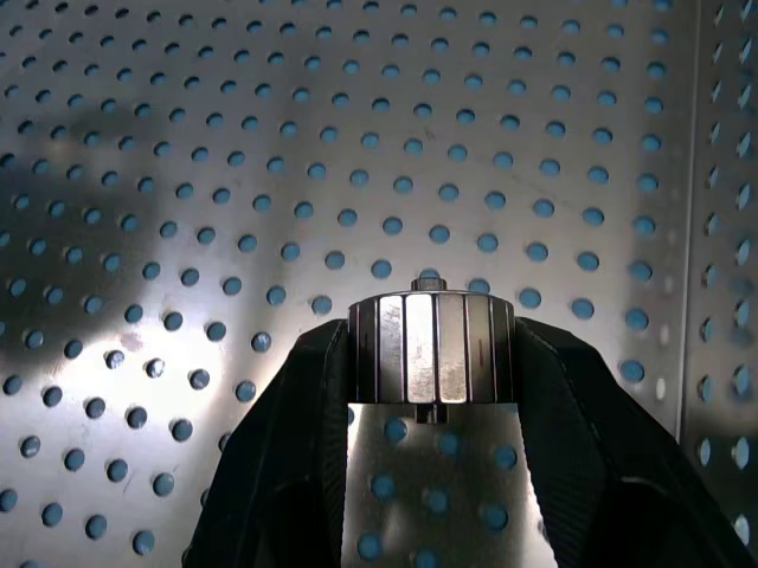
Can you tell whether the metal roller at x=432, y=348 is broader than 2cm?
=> Yes
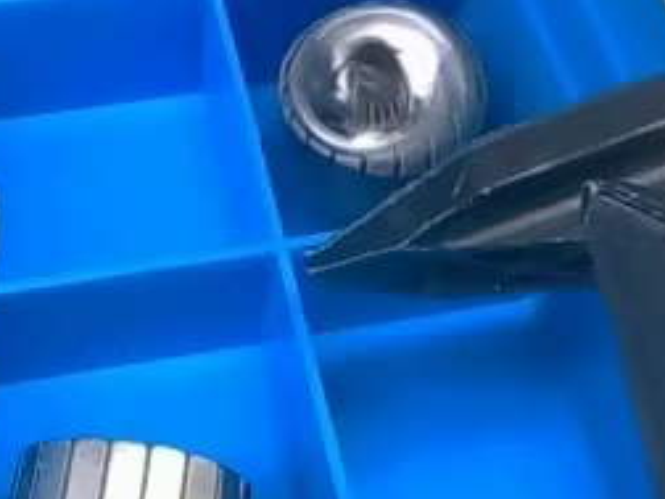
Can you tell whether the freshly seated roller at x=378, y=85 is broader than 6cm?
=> No
